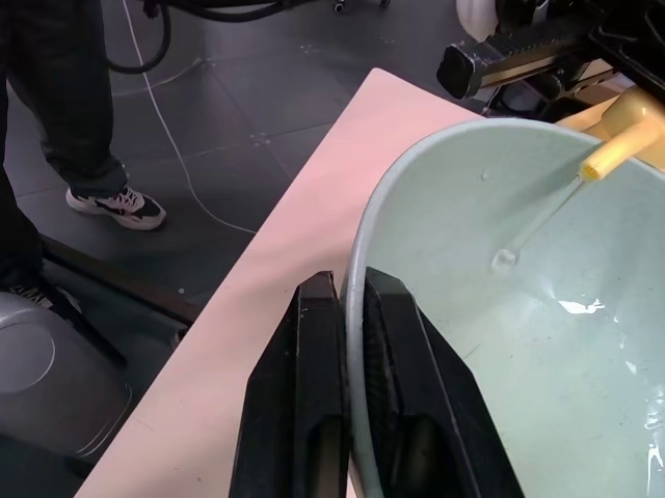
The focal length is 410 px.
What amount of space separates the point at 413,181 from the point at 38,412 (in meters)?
0.364

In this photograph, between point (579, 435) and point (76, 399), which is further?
point (76, 399)

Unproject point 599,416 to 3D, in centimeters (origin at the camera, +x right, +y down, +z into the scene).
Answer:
(9.0, 5.6, 13.4)

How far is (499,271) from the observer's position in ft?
0.452

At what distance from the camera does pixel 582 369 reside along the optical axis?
5.41 inches

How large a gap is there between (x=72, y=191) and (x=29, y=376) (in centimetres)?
77.0

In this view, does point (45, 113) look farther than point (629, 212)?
Yes

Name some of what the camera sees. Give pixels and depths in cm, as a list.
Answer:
- bowl (498, 312): 13.8 cm

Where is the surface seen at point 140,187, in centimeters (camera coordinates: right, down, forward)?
(-50.1, -16.6, 109.8)

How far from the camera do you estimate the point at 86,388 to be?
0.361 m

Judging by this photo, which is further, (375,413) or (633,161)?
(633,161)

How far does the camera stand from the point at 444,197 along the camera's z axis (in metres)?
0.114

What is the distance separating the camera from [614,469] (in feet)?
0.424

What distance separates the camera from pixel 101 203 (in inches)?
38.29

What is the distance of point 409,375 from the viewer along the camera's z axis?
0.061 m

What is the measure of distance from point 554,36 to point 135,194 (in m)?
1.035

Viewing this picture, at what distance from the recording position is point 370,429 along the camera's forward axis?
65 millimetres

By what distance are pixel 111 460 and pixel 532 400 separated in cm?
19.9
